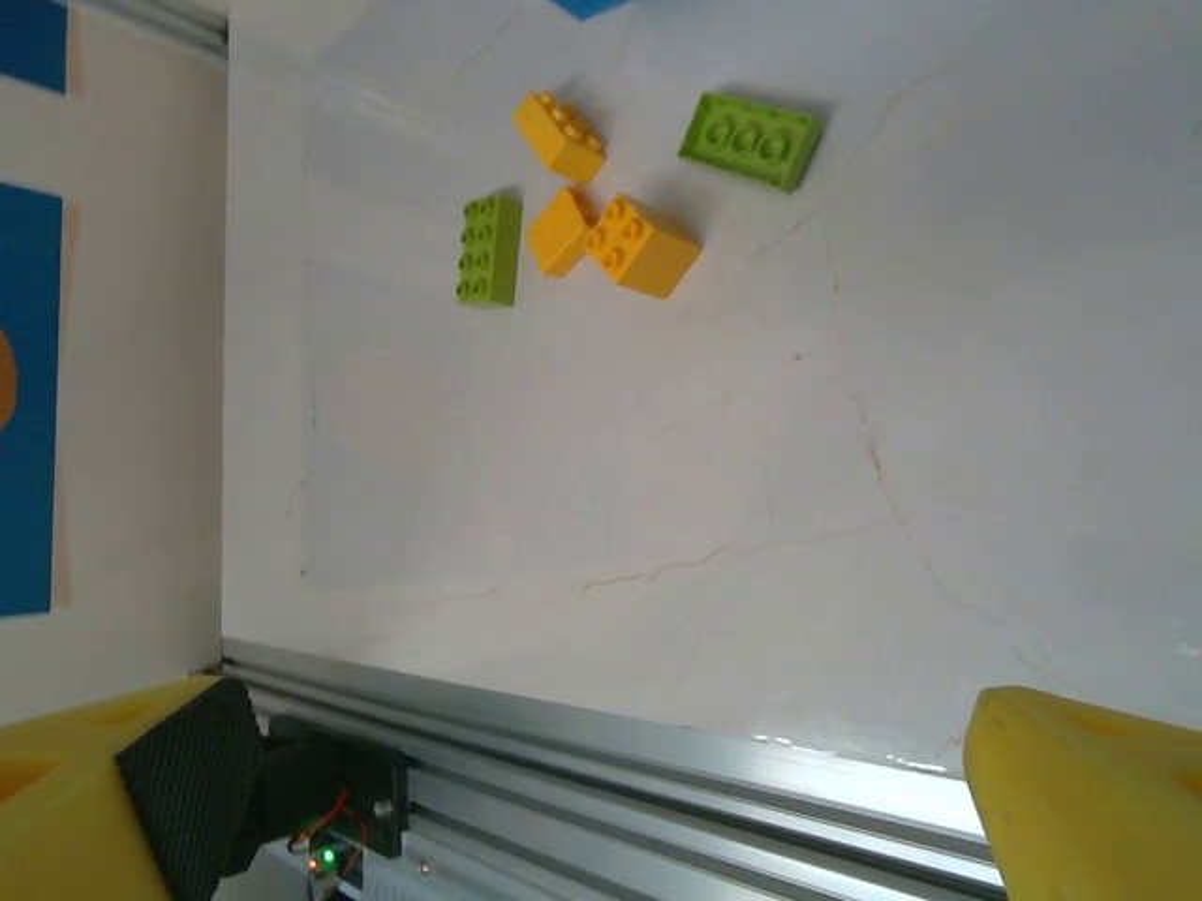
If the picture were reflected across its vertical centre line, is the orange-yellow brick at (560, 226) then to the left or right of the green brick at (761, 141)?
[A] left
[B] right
B
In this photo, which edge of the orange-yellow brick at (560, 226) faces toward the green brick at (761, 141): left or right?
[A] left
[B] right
B
